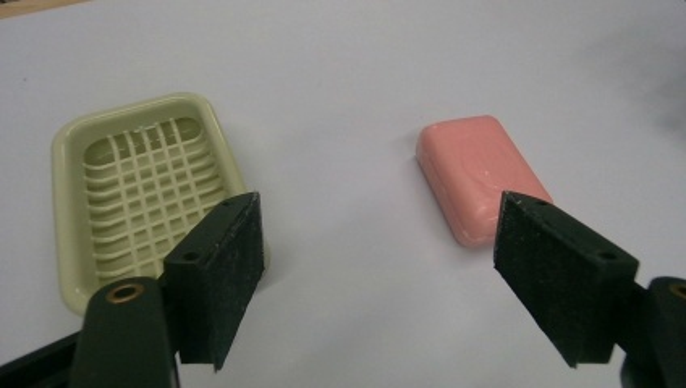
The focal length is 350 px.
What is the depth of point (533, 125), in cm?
25.8
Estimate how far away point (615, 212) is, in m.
0.22
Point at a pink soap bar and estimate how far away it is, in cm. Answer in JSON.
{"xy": [473, 164], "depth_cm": 19.7}
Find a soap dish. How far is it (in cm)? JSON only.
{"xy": [146, 172], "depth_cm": 19.8}
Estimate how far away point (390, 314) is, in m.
0.18
